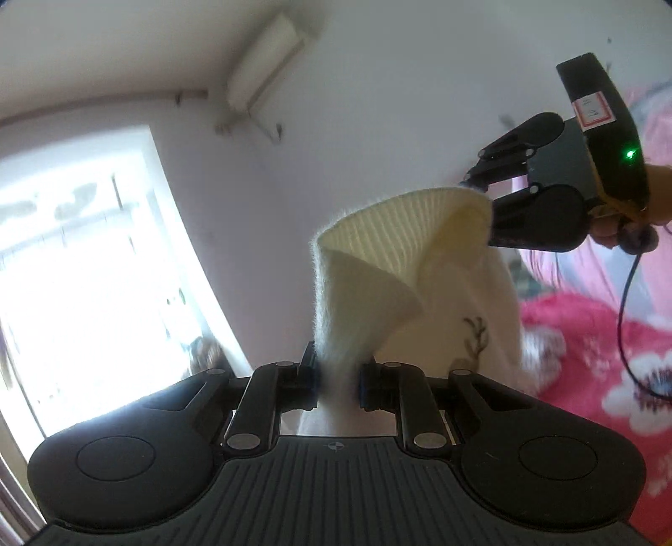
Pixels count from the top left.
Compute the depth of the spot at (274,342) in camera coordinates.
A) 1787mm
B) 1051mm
A
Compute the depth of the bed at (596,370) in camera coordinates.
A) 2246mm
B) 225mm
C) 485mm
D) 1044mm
C
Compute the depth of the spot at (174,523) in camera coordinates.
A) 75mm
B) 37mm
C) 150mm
B
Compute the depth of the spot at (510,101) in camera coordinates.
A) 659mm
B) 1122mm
B
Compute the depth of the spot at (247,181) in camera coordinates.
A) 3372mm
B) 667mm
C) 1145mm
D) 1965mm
D
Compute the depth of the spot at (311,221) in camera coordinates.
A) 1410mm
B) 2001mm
B
